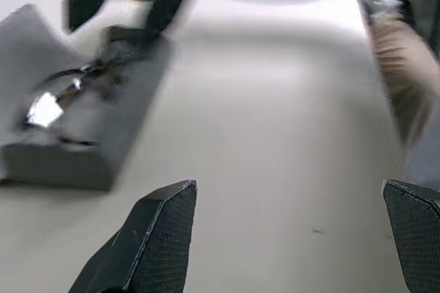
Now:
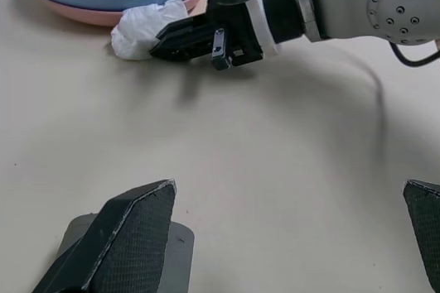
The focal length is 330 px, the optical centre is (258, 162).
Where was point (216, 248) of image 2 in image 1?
[193, 59]
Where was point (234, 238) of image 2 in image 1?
[204, 56]
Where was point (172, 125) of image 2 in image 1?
hidden
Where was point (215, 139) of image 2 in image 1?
[193, 26]
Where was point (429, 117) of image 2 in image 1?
[344, 22]
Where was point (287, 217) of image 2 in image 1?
[238, 51]
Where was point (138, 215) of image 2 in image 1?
on the gripper
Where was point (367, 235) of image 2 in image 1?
[290, 58]
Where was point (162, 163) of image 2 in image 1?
hidden
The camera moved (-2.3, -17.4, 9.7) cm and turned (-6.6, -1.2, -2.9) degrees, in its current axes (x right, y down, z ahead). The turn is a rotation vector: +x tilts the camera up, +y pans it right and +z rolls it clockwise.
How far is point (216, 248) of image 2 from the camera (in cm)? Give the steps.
Same point in image 1: (193, 59)
Lens distortion: small
Without the rotation = (193, 59) rotated by (6.6, 1.2, 2.9) degrees = (204, 13)
Shift in y = 13 − 248 = -235 px
Pixels from centre = 13 − 162 = -149 px
Depth = (focal length × move down − pixels from centre × move ahead) ÷ shift = (330 × (-17.4) − (-149) × 9.7) ÷ (-235) = (-5742 − (-1445.3)) ÷ (-235) = -4296.7 ÷ (-235) = 18.3 cm
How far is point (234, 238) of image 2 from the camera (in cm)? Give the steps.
Same point in image 1: (204, 56)
Lens distortion: small
Without the rotation = (204, 56) rotated by (6.6, 1.2, 2.9) degrees = (215, 10)
Shift in y = 10 − 238 = -228 px
Pixels from centre = 10 − 162 = -152 px
Depth = (focal length × move down − pixels from centre × move ahead) ÷ shift = (330 × (-17.4) − (-152) × 9.7) ÷ (-228) = (-5742 − (-1474.4)) ÷ (-228) = -4267.6 ÷ (-228) = 18.7 cm
